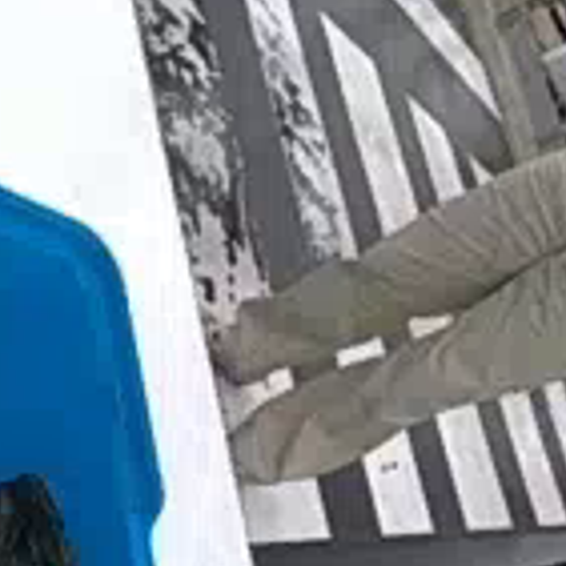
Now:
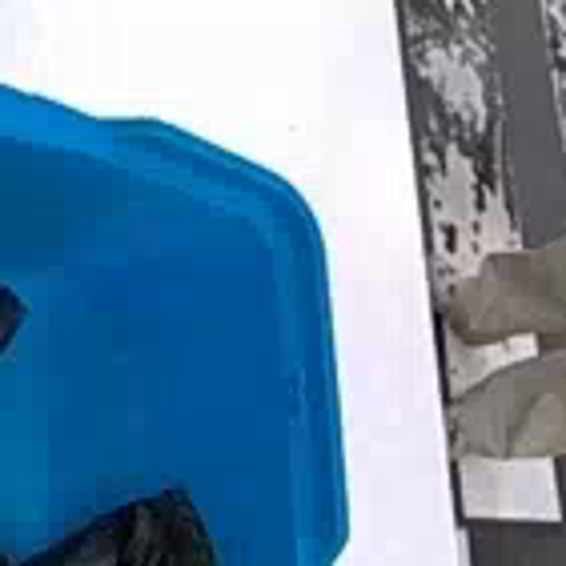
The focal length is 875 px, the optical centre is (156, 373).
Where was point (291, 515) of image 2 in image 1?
[119, 488]
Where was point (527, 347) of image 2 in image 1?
[284, 381]
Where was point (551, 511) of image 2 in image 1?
[321, 529]
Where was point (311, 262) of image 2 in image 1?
[115, 292]
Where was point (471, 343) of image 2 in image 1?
[238, 383]
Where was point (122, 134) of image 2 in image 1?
out of view
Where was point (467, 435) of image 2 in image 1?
[243, 467]
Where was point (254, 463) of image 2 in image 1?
[85, 452]
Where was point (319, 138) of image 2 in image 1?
[101, 197]
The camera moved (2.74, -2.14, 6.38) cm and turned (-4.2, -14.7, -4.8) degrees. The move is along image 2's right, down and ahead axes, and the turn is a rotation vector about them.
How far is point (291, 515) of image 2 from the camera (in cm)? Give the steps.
In image 1: (119, 488)
Lens distortion: small
Corrected for the turn = (119, 488) rotated by (4.2, 14.7, 4.8) degrees = (339, 431)
Parallax in y = 431 - 515 = -84 px
Pixels from centre = 431 - 373 = 58 px
Depth = (focal length * move down - pixels from centre * move ahead) / parallax = (875 * (-2.14) - 58 * 6.38) / (-84) = (-1872.5 - 370.04) / (-84) = -2242.54 / (-84) = 26.7 cm
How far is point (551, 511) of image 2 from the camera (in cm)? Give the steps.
In image 1: (321, 529)
Lens distortion: small
Corrected for the turn = (321, 529) rotated by (4.2, 14.7, 4.8) degrees = (555, 498)
Parallax in y = 498 - 511 = -13 px
Pixels from centre = 498 - 373 = 125 px
Depth = (focal length * move down - pixels from centre * move ahead) / parallax = (875 * (-2.14) - 125 * 6.38) / (-13) = (-1872.5 - 797.5) / (-13) = -2670 / (-13) = 205.4 cm
